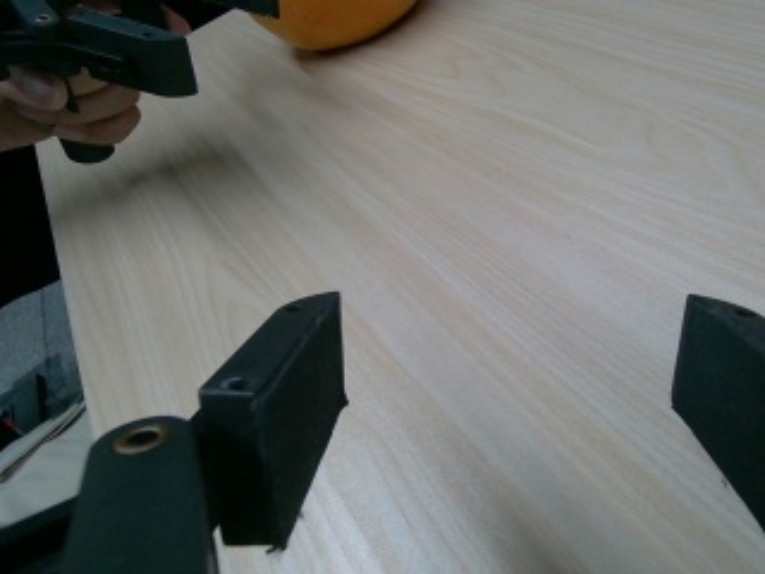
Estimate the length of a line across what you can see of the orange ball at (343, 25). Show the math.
Real size ≈ 8.5 cm
Opposite edges: (261, 25), (388, 25)
Size in the image = 388 − 261 = 127 px
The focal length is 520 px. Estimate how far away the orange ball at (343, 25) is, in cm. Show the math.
Distance from the camera = focal length × real size / size in the image = 520 × 8.5 / 127 = 34.8 cm
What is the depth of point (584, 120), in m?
0.235
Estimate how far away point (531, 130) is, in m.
0.240
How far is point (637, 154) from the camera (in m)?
0.210
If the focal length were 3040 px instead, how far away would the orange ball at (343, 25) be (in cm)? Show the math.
Distance from the camera = focal length × real size / size in the image = 3040 × 8.5 / 127 = 203.5 cm
